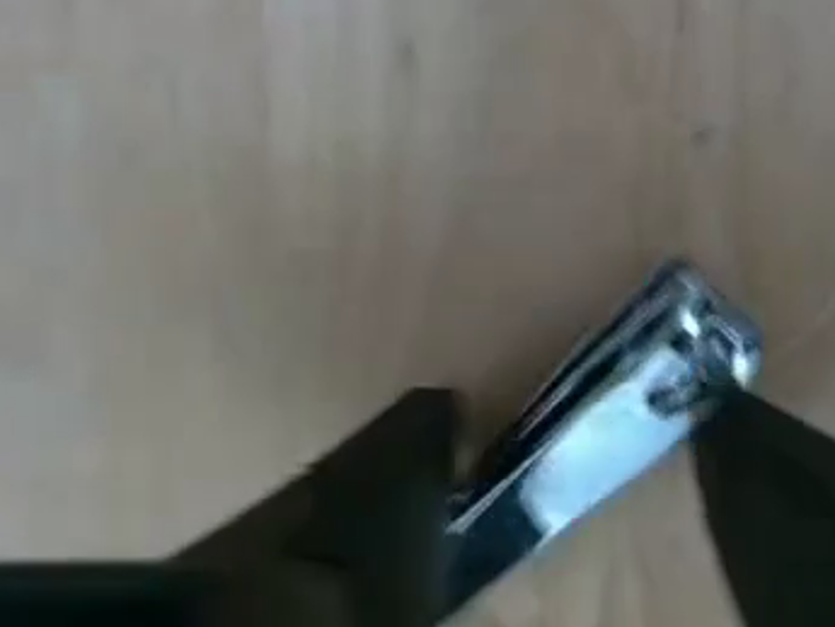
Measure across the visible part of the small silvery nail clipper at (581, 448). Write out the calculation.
Actual size ~ 1.5 cm
Edge pixels: (533, 397), (618, 487)
Size in the image = sqrt((618 - 533)**2 + (487 - 397)**2) = 124 px
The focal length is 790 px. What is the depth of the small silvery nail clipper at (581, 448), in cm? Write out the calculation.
Distance from the camera = focal length * actual size / size in the image = 790 * 1.5 / 124 = 9.6 cm
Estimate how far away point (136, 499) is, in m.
0.105
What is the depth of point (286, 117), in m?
0.088
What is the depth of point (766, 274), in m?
0.094
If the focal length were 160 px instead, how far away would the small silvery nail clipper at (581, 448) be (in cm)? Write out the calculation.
Distance from the camera = focal length * actual size / size in the image = 160 * 1.5 / 124 = 1.9 cm
